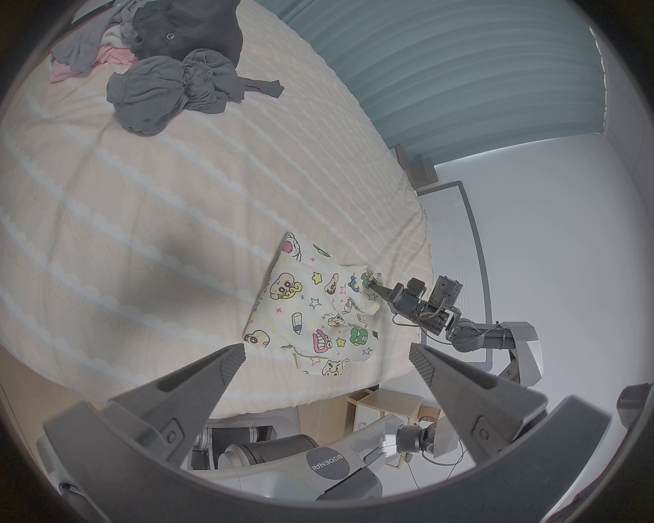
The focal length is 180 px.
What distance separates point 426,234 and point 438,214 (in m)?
0.480

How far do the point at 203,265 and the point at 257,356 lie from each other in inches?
6.43

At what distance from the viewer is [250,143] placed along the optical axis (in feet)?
0.956

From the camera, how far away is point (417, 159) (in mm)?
1517

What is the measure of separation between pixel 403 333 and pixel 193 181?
2.937 ft

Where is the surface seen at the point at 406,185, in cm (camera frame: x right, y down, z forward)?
(55.8, -52.9, 111.4)

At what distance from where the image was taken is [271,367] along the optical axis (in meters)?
0.266

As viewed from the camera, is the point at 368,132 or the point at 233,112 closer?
the point at 233,112

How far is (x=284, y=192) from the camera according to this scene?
346 mm

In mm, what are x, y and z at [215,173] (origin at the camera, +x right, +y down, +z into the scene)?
(-178, -141, 238)

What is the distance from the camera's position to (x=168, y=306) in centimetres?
17.1

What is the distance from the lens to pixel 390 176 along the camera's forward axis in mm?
979

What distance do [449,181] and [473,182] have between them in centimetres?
22.2

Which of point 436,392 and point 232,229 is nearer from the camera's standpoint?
point 436,392

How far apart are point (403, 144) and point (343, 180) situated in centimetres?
141.9

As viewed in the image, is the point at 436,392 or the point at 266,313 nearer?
the point at 436,392

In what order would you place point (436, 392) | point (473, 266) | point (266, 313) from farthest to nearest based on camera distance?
point (473, 266), point (266, 313), point (436, 392)

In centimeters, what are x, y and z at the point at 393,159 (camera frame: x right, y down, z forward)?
(49.1, -74.3, 113.5)

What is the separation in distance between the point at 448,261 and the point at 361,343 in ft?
3.692

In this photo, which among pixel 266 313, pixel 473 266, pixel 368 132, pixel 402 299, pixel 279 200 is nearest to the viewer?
pixel 266 313

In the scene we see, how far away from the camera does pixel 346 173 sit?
1.831ft

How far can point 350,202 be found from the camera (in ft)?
1.777

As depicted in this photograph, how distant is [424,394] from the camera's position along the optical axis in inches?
37.04
